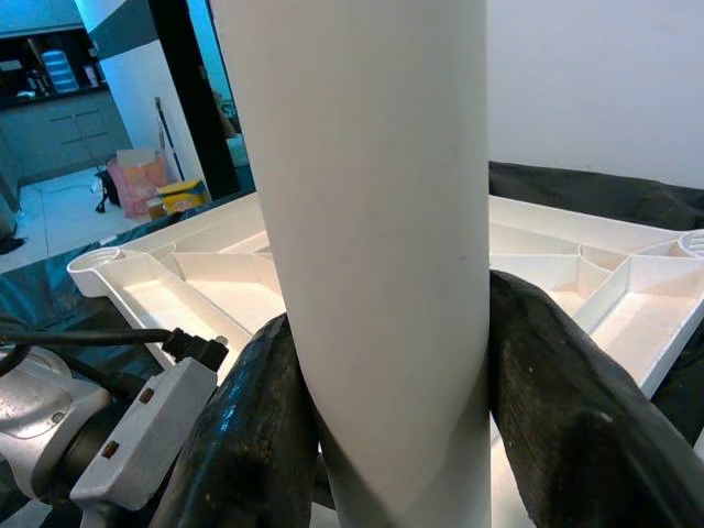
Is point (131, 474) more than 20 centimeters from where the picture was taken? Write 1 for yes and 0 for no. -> 0
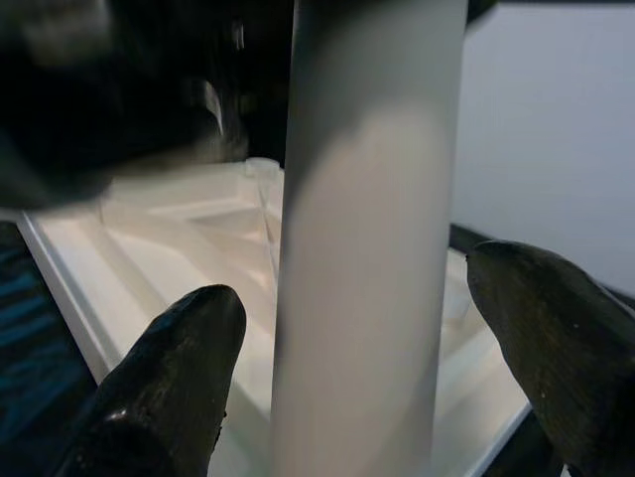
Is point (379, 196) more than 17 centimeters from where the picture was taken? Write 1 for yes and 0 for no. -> 0
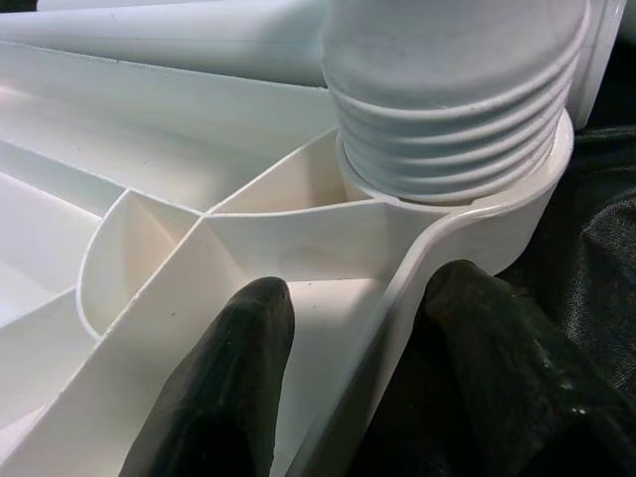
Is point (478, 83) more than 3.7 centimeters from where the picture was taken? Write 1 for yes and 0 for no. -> 1
